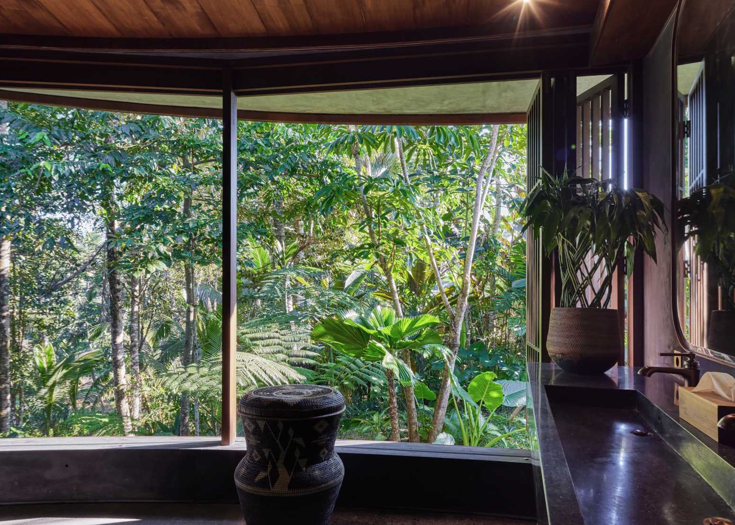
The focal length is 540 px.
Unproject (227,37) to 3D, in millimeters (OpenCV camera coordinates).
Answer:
(-679, -1089, 2575)

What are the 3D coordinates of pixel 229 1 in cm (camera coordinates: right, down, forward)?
(-58, -110, 223)

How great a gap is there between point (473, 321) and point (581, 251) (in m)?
4.89

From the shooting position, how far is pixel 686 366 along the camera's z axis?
56.2 inches

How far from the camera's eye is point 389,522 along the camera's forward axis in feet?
8.07

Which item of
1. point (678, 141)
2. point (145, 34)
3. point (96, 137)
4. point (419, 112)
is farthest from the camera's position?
point (96, 137)

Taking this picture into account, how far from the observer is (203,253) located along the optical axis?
18.5 ft

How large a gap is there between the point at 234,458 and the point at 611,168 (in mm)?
2177

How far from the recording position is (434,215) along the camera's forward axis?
5495 mm

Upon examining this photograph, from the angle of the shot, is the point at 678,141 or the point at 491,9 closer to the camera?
the point at 678,141

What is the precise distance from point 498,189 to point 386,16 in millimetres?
4321

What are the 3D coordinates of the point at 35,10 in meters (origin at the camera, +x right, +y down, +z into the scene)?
(-1.47, -1.11, 2.31)

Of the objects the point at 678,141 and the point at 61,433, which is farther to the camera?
the point at 61,433

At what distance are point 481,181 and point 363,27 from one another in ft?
10.7

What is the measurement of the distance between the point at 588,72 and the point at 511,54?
13.7 inches

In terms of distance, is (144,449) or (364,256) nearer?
(144,449)

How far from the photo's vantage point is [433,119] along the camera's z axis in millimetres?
3470

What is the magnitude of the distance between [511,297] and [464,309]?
0.80m

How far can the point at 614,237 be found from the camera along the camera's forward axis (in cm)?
171

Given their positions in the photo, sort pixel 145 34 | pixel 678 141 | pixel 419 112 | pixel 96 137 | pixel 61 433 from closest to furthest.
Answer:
pixel 678 141, pixel 145 34, pixel 419 112, pixel 96 137, pixel 61 433

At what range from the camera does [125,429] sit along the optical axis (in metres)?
6.22

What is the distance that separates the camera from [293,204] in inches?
250

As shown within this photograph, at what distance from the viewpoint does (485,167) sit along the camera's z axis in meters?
5.54
